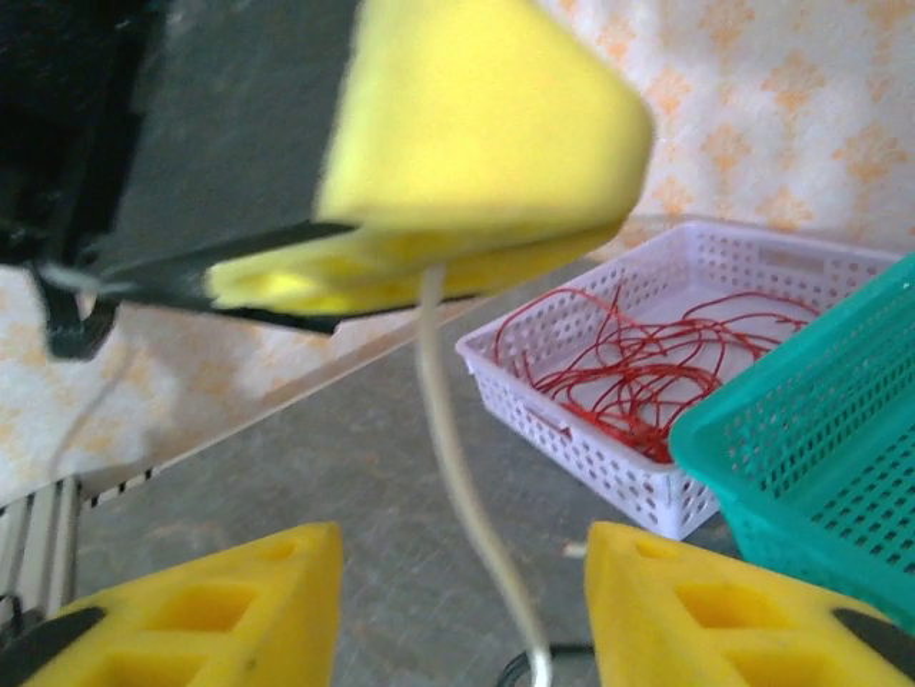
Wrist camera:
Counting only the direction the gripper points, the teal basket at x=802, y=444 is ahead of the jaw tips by 241 mm.
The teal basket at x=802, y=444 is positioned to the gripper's right.
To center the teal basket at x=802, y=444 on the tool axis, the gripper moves 232 mm to the right and 158 mm down.
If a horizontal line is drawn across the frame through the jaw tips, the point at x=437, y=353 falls above it.
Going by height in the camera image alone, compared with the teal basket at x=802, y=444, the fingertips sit lower.
